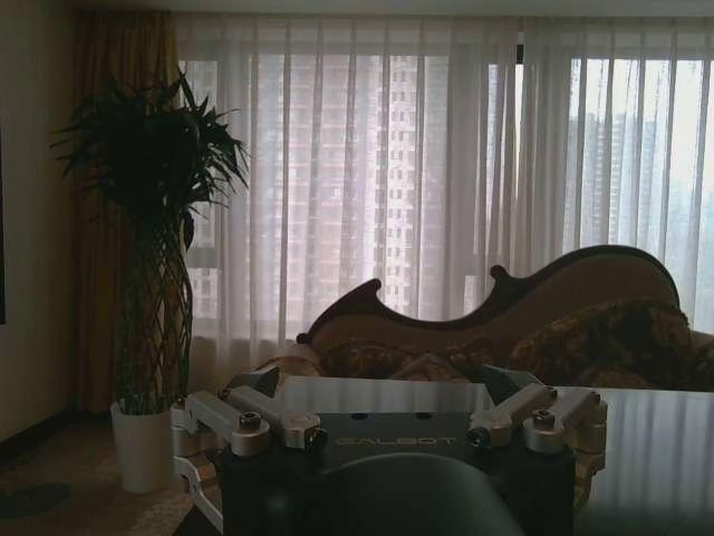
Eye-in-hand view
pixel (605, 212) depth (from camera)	249.3 centimetres
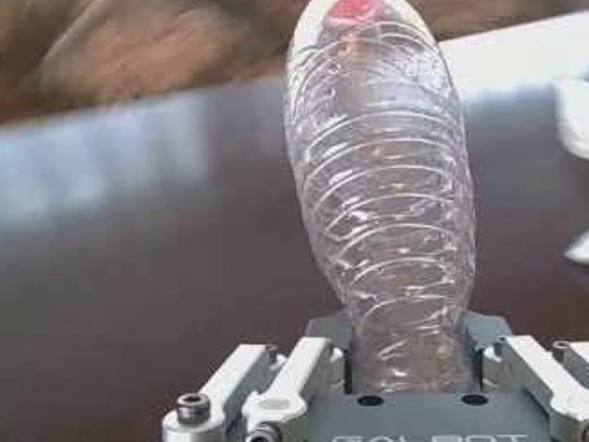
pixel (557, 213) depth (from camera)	43.4 centimetres
